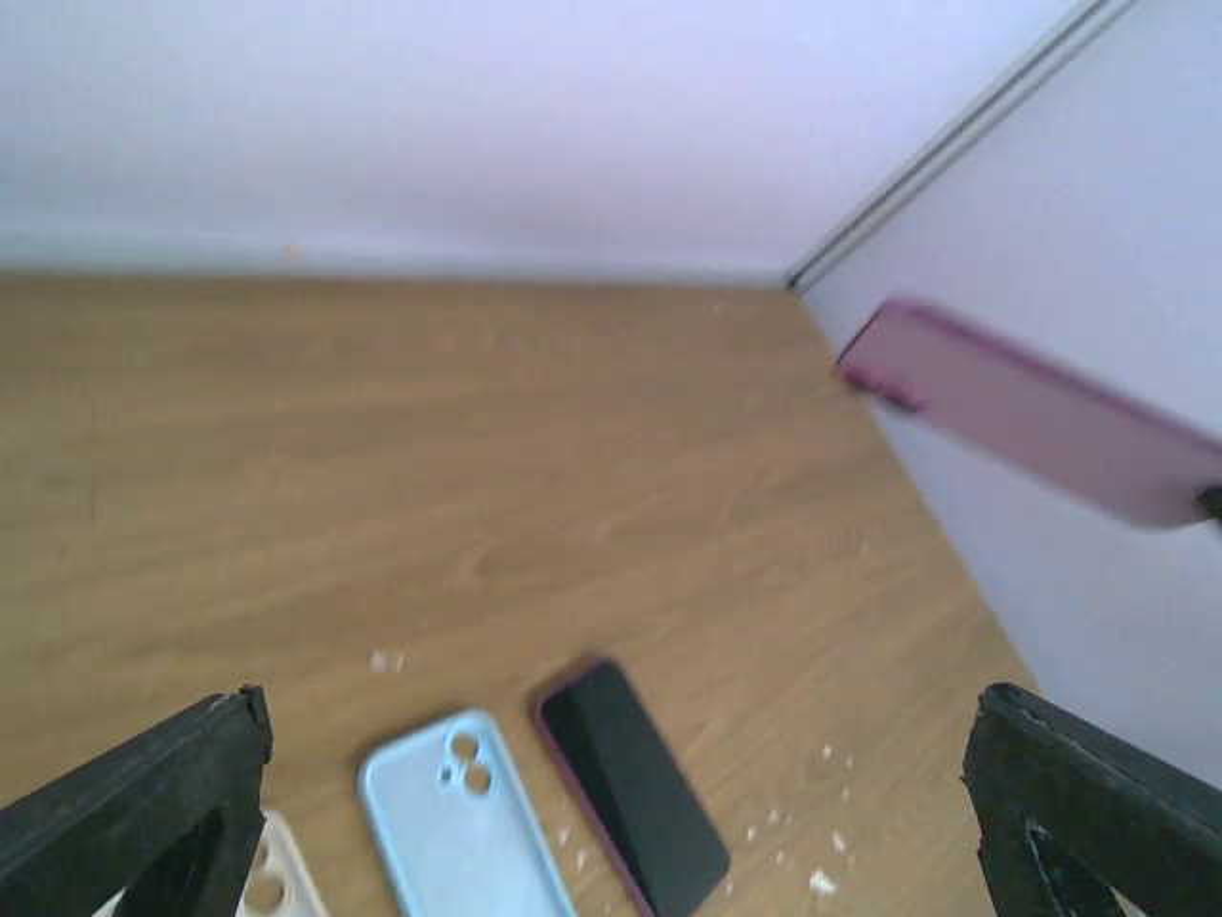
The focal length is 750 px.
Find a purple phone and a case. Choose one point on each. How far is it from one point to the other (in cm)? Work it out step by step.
Purple phone: at (1083, 438), depth ≈ 26.5 cm
Case: at (451, 816), depth ≈ 37.1 cm
Gap across the image ≈ 30.8 cm
Depth gap = 37.1 - 26.5 = 10.6 cm
Total distance = √(gap across the image² + depth gap²) = √(30.8² + 10.6²) = 32.6 cm
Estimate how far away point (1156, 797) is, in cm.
6.5
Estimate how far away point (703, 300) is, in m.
0.762
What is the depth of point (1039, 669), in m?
0.818
